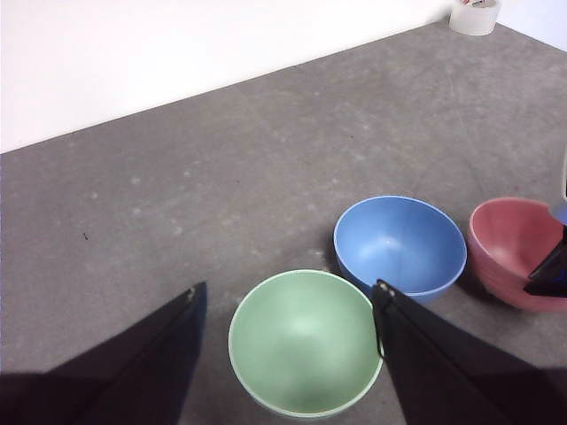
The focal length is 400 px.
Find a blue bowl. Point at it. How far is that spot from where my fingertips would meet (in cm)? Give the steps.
Where the fingertips would meet: at (289, 294), depth: about 13.3 cm
Blue bowl: at (396, 239), depth: about 53.3 cm
Ahead = object depth - fingertip depth = 53.3 - 13.3 = 40.0 cm
Right of the fingertips: about 14.1 cm
Down from the fingertips: about 0.8 cm
Total distance = sqrt(ahead^2 + right^2 + down^2) = sqrt(40.0^2 + 14.1^2 + 0.8^2) = 42.4 cm
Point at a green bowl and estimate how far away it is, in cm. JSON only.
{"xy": [306, 359], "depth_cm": 44.1}
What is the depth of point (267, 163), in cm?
67.5
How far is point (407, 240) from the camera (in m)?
0.527
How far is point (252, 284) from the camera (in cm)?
51.5
